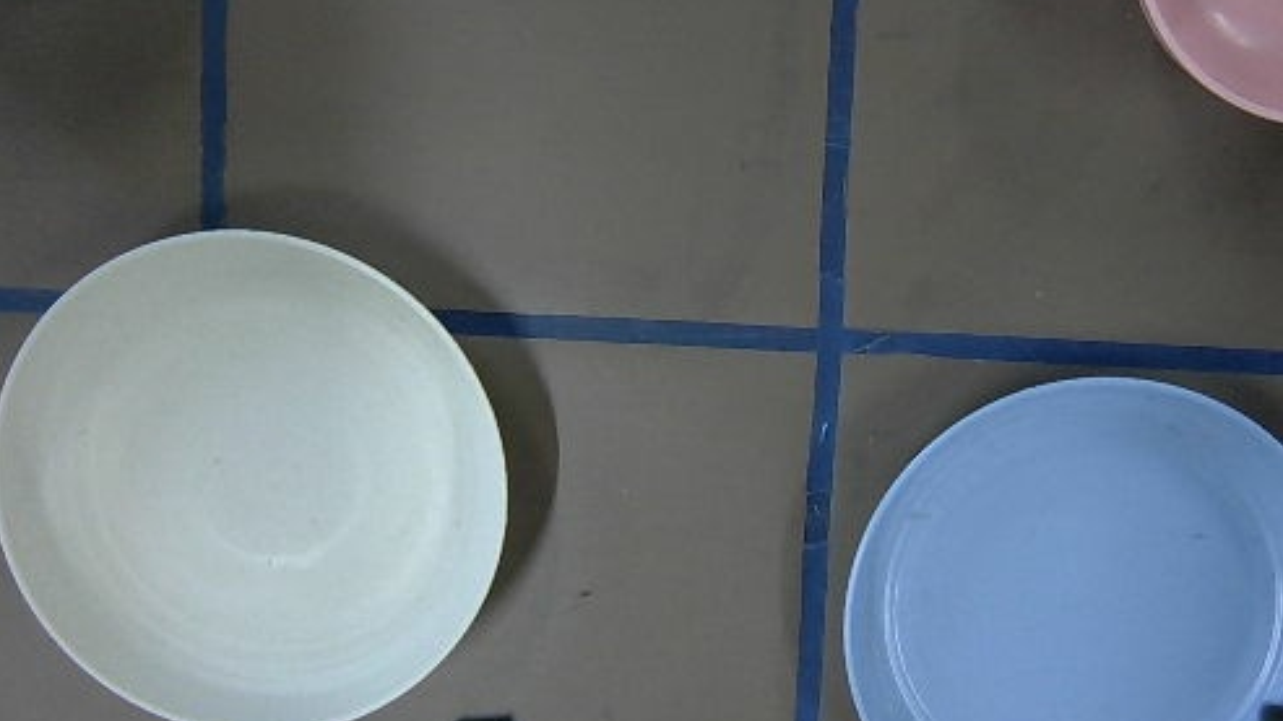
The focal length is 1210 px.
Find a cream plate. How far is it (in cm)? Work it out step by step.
Position in the image: (251, 482)
Opposite edges: (61, 297), (433, 669)
Span in pixels = sqrt((433 - 61)^2 + (669 - 297)^2) = 526 px
Physical span: about 19.9 cm
Depth = focal length * physical span / span in pixels = 1210 * 19.9 / 526 = 45.8 cm
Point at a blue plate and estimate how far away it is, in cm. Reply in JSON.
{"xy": [1096, 618], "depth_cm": 49.0}
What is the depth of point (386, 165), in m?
0.475
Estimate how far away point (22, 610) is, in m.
0.499
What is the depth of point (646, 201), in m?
0.476
